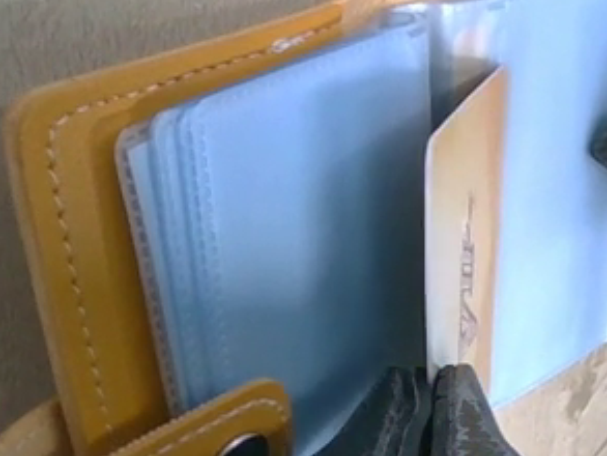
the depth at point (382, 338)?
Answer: approx. 15.1 centimetres
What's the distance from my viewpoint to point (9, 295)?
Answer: approx. 12.7 centimetres
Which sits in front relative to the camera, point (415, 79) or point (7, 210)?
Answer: point (7, 210)
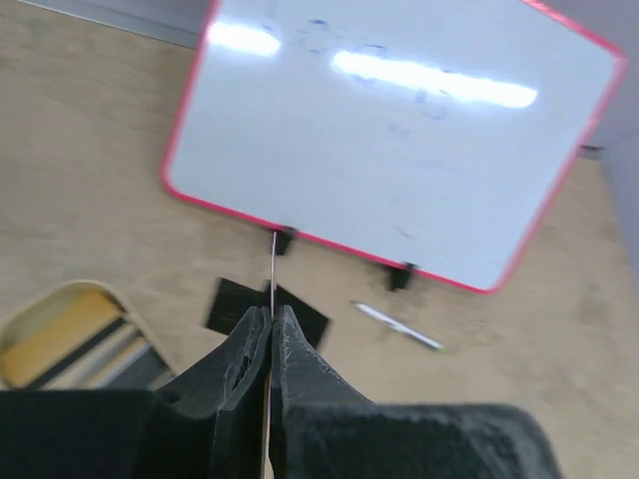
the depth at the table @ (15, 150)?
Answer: approx. 37.0 centimetres
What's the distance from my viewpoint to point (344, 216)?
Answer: approx. 46.0 centimetres
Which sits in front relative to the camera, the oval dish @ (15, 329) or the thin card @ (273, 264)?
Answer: the oval dish
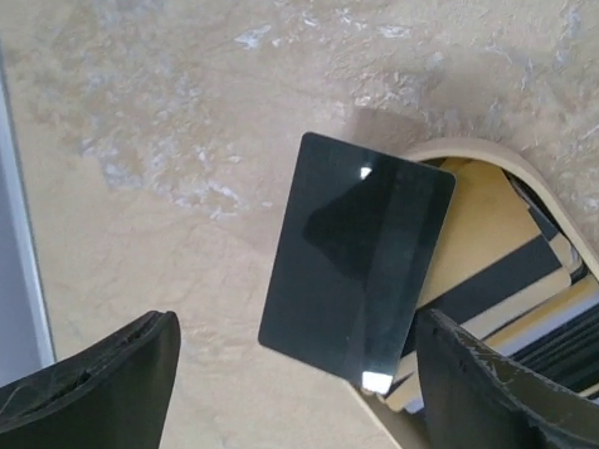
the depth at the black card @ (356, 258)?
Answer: approx. 18.8 centimetres
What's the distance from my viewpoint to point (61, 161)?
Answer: approx. 27.5 centimetres
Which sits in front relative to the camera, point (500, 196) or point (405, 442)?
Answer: point (500, 196)
